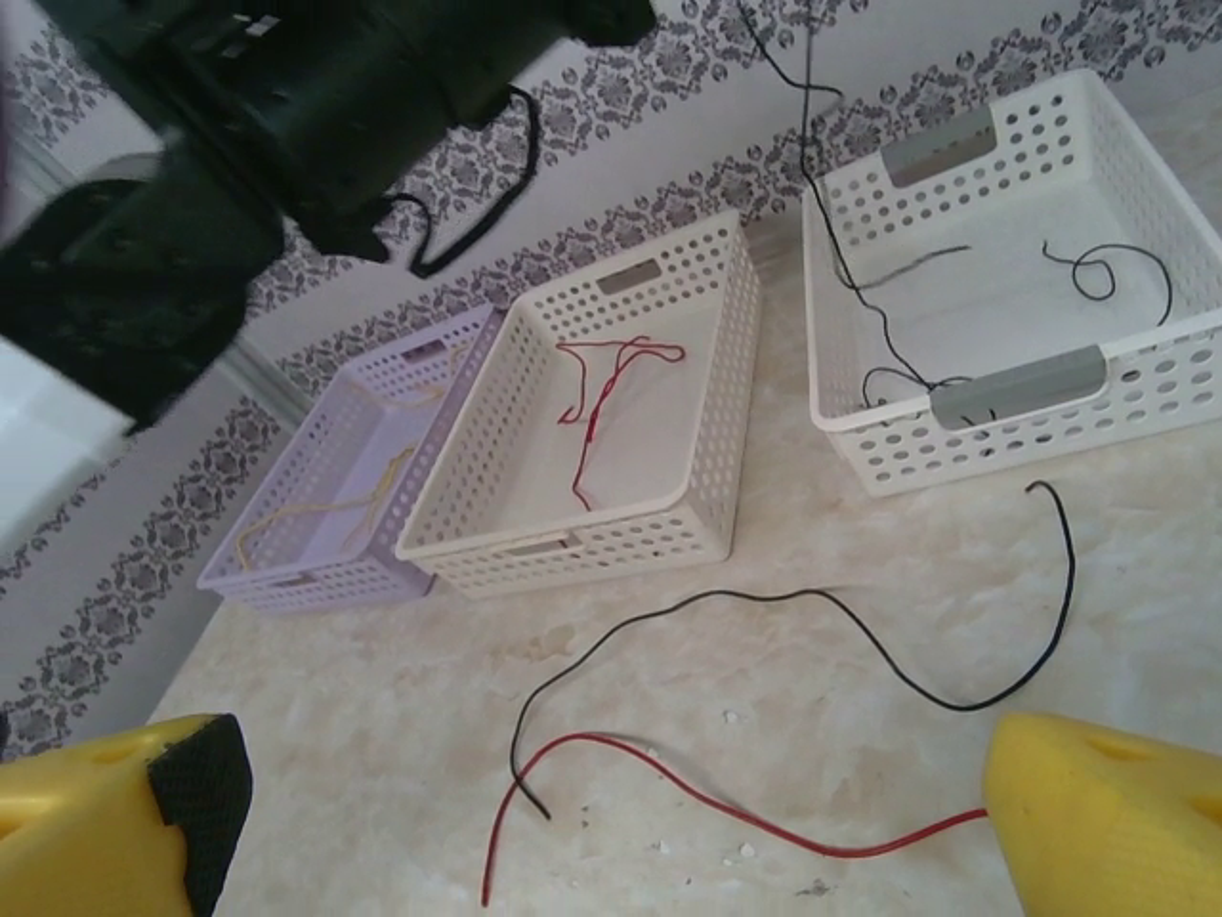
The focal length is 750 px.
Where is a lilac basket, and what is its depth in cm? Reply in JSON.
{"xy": [316, 562], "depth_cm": 64.0}
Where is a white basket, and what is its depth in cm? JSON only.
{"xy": [1075, 373], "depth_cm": 36.3}
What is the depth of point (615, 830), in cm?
41.7
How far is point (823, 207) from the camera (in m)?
0.614
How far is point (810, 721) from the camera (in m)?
0.400
